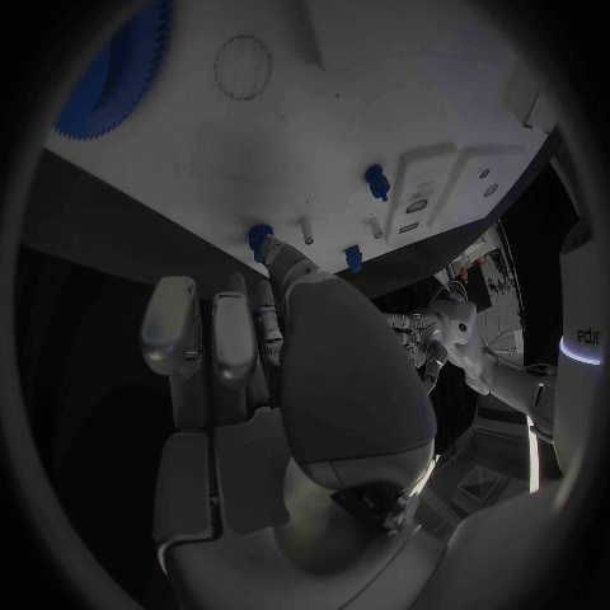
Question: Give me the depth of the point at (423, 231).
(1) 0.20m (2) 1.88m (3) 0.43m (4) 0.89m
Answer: 1

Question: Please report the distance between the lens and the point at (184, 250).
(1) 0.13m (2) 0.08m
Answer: 1

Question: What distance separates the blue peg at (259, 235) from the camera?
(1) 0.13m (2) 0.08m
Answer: 1

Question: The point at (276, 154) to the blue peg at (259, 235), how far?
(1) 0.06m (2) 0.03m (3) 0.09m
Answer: 1

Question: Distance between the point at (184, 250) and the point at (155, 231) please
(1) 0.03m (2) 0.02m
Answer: 1

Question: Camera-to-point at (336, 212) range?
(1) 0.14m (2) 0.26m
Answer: 1

